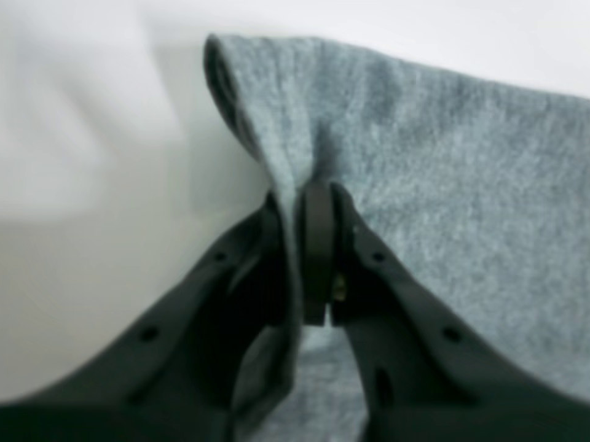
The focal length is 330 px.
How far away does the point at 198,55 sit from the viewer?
0.12 meters

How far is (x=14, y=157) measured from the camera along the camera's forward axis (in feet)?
0.34

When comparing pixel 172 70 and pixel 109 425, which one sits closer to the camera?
pixel 109 425

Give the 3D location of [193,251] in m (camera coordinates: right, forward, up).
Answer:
(-0.034, 0.112, -0.010)

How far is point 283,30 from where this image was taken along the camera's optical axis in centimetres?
12.7

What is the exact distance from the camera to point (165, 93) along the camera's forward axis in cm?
11.5

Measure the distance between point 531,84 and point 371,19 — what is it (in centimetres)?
7.8

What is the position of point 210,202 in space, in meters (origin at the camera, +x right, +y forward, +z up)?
(-0.029, 0.114, 0.006)

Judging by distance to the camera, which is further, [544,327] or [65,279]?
[544,327]

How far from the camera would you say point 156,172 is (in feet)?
0.36

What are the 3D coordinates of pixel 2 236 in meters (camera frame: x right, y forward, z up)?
(-0.087, 0.101, -0.005)

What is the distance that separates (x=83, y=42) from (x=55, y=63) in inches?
0.45

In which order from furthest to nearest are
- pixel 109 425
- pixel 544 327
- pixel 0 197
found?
pixel 544 327 > pixel 0 197 > pixel 109 425

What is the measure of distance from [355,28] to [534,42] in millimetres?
88

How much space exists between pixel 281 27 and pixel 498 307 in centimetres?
14.3

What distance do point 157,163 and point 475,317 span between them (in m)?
0.14

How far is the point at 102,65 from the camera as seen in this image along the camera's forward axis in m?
0.11

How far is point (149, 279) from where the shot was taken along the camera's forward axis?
0.11 m

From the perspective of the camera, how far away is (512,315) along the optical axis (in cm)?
13.8

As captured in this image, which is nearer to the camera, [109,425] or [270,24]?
[109,425]

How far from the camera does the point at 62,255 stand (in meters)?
0.10

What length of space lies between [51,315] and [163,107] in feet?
0.24

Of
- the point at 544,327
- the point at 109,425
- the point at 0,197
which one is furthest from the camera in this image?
the point at 544,327
